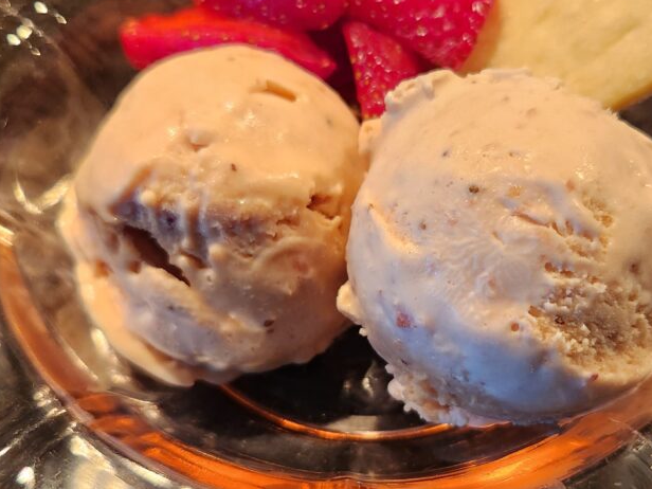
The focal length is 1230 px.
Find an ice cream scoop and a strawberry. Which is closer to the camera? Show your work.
Ice cream scoop: at (521, 247), depth ≈ 16.7 cm
Strawberry: at (211, 33), depth ≈ 20.6 cm
Compare the depths: 16.7 < 20.6
Answer: ice cream scoop
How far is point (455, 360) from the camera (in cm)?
17.2
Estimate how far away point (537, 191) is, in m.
0.169
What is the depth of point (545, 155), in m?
0.171
